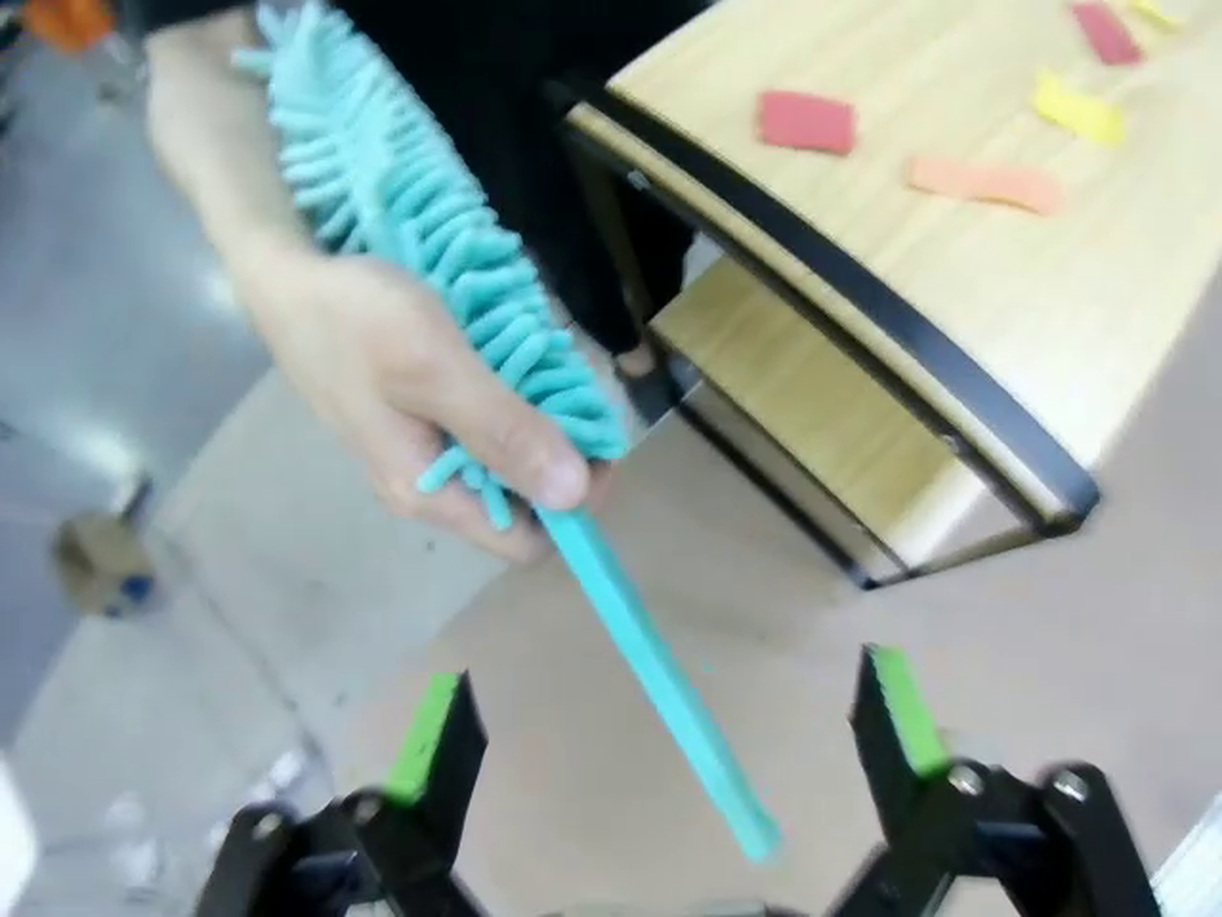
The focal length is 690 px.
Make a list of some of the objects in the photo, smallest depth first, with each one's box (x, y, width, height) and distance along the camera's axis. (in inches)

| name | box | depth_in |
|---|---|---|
| orange paper strip | [907, 157, 157, 59] | 7.1 |
| yellow paper piece | [1031, 71, 94, 74] | 7.1 |
| red paper piece | [1071, 2, 73, 63] | 7.4 |
| red paper piece | [758, 90, 97, 65] | 7.8 |

